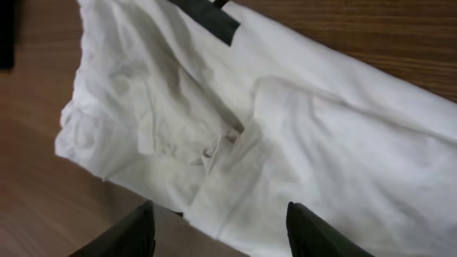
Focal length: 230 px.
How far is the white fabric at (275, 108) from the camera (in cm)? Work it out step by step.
Actual size ≈ 15.9 cm
Edge pixels: (216, 239), (308, 38)
Apparent size = sqrt((308 - 216)^2 + (239 - 38)^2) = 221 px
Depth = focal length * actual size / apparent size = 230 * 15.9 / 221 = 16.5 cm
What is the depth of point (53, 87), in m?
0.335
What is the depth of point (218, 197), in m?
0.167
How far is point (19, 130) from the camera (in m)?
0.397
